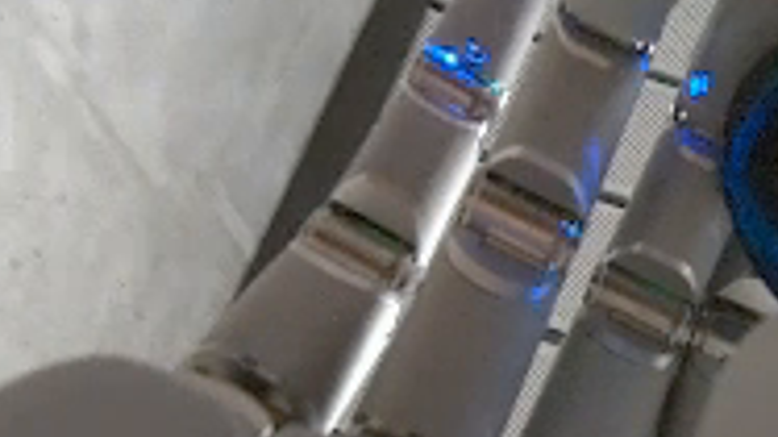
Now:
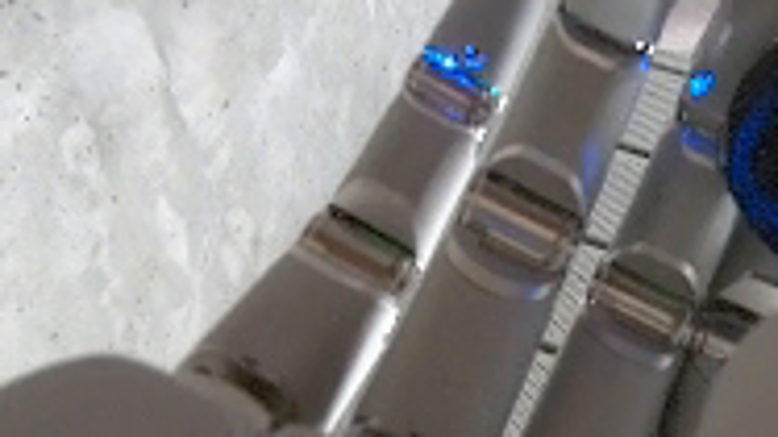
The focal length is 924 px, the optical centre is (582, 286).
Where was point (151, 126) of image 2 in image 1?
out of view
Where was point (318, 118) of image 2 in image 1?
out of view
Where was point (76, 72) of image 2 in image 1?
out of view
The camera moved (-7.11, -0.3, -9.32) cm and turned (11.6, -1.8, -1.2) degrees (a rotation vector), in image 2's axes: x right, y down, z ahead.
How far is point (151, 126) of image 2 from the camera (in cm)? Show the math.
Match in image 1: out of view, so can't triangulate
Depth by eye ~ 69.5 cm
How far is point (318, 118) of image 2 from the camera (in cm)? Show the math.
Match in image 1: out of view, so can't triangulate
Depth by eye ~ 93.3 cm
